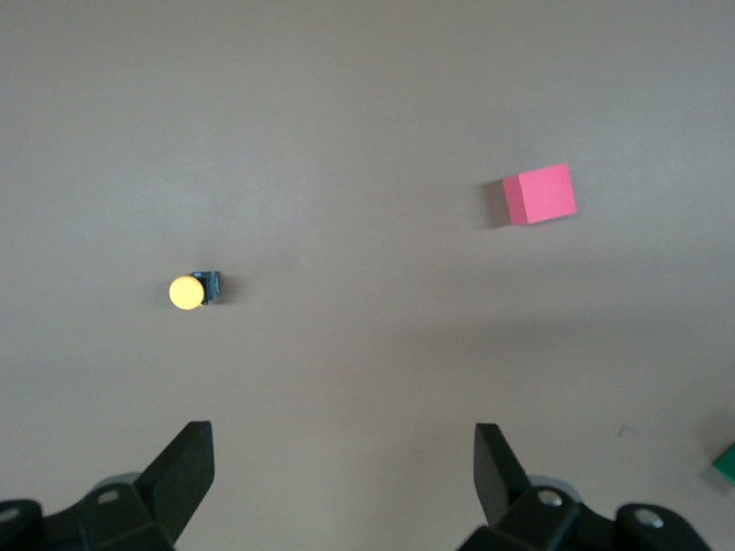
Prompt: Which side would I find the button seen at [191, 293] on relative to my fingers, left or right?
A. left
B. right
Response: A

Prompt: please estimate depth for the button seen at [191, 293]
A. 0.198m
B. 0.315m
C. 0.503m
D. 0.801m
Response: C

